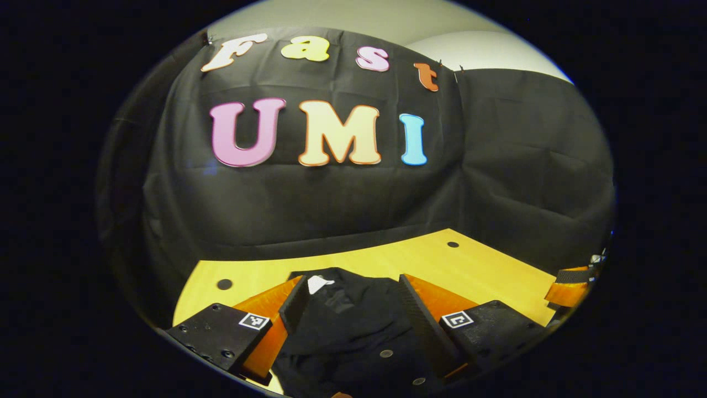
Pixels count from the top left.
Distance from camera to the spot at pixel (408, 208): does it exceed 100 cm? No.
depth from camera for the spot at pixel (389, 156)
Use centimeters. 72.9
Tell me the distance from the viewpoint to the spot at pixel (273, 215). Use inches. 24.9
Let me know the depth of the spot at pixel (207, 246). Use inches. 21.9
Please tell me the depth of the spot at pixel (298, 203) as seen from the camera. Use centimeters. 65.7
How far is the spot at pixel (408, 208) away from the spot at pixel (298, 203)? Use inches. 20.1
